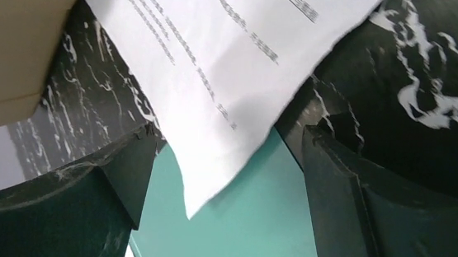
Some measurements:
| fingertip-to-teal leaf at (257, 235) distance | 0.080 metres. |
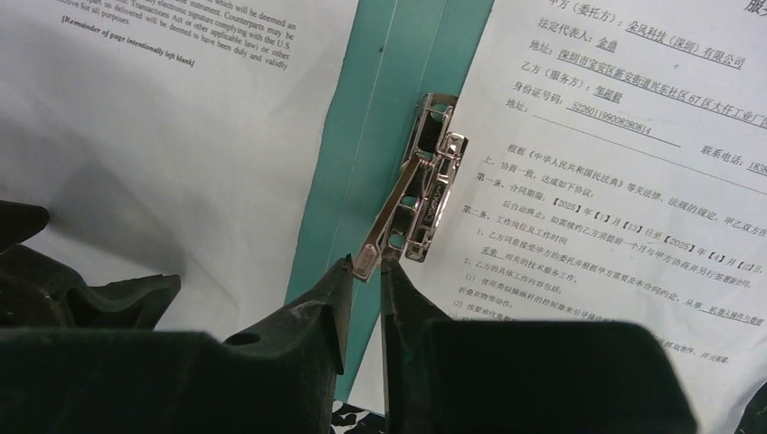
| fingertip-to-raised metal clip lever at (402, 208) distance | 0.053 metres. |
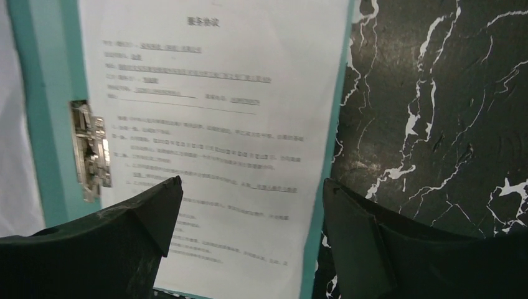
| fingertip-to-bright metal clip at (93, 152) distance | 0.188 metres. |
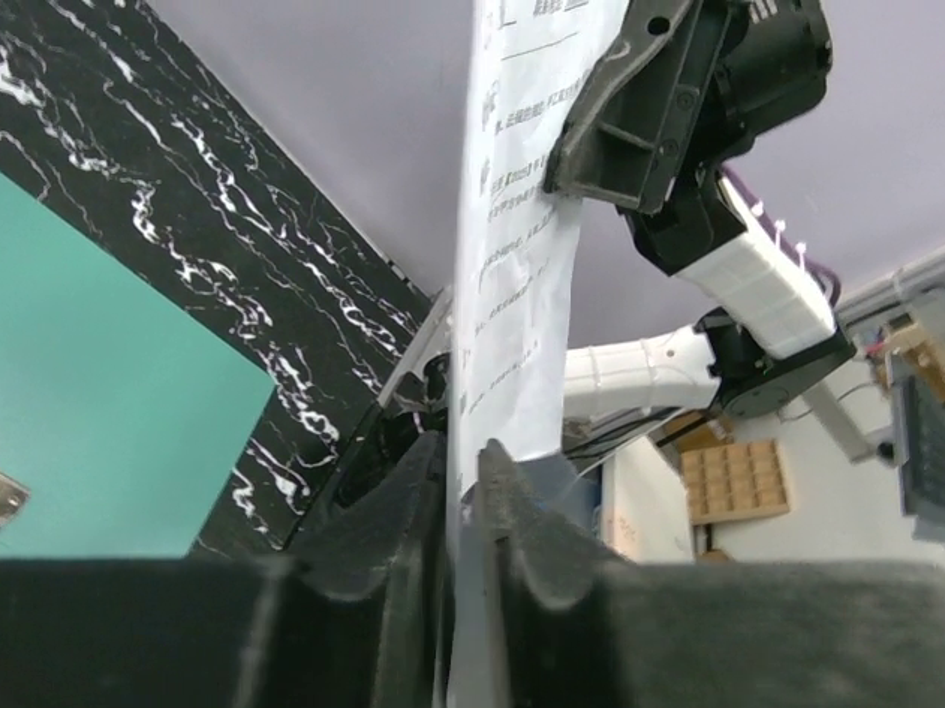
| fingertip-to-teal leaf at (41, 315) distance | 0.436 metres. |
